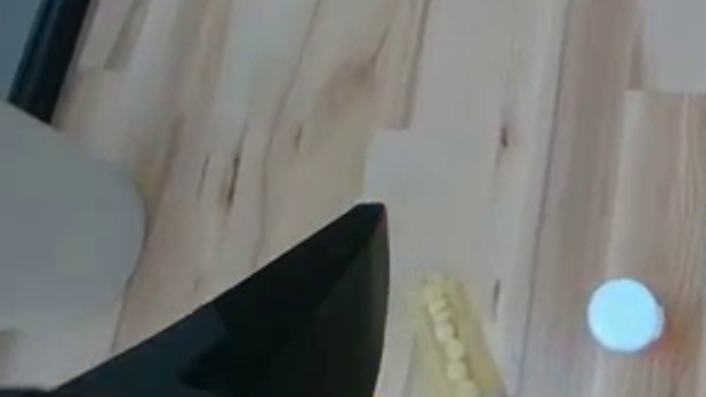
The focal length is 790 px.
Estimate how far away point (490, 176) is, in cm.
39.5
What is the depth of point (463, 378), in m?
0.363
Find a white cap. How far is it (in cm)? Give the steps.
Position in the image: (624, 308)
Opposite edges: (597, 289), (650, 342)
Size in the image = √((650 - 597)² + (342 - 289)²) = 75 px
Physical size ≈ 2.7 cm
Depth = focal length · physical size / size in the image = 790 · 2.7 / 75 = 28.4 cm
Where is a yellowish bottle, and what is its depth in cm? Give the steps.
Position in the image: (456, 359)
Opposite edges: (423, 360), (484, 343)
Size in the image = √((484 - 423)² + (360 - 343)²) = 63 px
Physical size ≈ 3.1 cm
Depth = focal length · physical size / size in the image = 790 · 3.1 / 63 = 38.9 cm
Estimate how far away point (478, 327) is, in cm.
37.2
